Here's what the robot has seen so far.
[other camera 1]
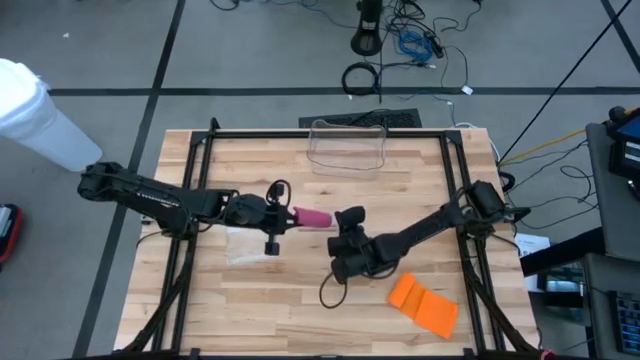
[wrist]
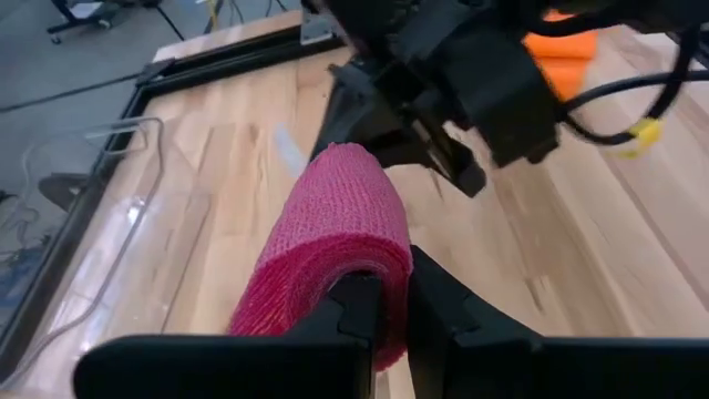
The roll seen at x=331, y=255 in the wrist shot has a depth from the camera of 0.087 meters.
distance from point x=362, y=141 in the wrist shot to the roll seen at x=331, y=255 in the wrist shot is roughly 0.135 meters
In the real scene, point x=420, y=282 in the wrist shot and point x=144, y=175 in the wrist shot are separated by 0.509 meters, point to point.
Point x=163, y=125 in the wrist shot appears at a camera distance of 0.550 meters.
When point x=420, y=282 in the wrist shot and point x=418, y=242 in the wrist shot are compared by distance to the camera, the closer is point x=420, y=282 in the wrist shot.
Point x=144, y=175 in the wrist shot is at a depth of 0.486 meters.
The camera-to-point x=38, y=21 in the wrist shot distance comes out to 3.808 meters.
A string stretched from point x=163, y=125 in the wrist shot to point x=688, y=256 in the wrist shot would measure 0.638 meters.
